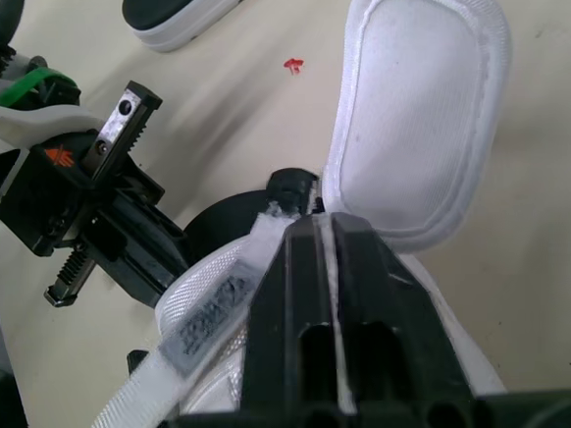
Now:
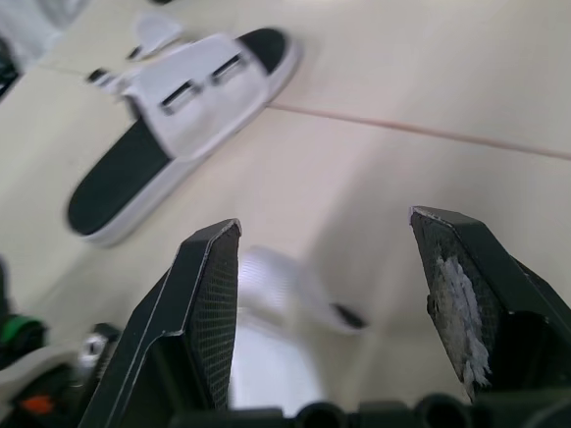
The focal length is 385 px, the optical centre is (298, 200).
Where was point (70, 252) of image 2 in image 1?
[124, 53]
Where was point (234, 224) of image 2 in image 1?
on the gripper
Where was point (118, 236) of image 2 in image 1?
[179, 37]
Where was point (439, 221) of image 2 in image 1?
on the gripper
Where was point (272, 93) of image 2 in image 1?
out of view
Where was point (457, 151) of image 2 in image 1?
out of view
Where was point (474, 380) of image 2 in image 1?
on the gripper
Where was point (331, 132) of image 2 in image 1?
out of view
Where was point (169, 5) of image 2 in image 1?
out of view
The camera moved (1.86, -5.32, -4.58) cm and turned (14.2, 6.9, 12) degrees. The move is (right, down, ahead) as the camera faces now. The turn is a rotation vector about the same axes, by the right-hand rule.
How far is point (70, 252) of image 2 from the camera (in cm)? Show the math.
Match in image 1: (124, 53)
Lens distortion: small
Without the rotation = (124, 53) rotated by (-14.2, -6.9, -12) degrees = (58, 192)
Disparity in y = 192 - 252 = -60 px
Pixels from centre = 192 - 200 = -8 px
Depth = (focal length × move down - pixels from centre × move ahead) / disparity = (385 × (-5.32) - (-8) × (-4.58)) / (-60) = (-2048.2 - 36.64) / (-60) = -2084.84 / (-60) = 34.7 cm
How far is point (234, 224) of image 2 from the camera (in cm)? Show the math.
Match in image 1: it moves with the camera, so can't triangulate
Depth ≈ 9.8 cm
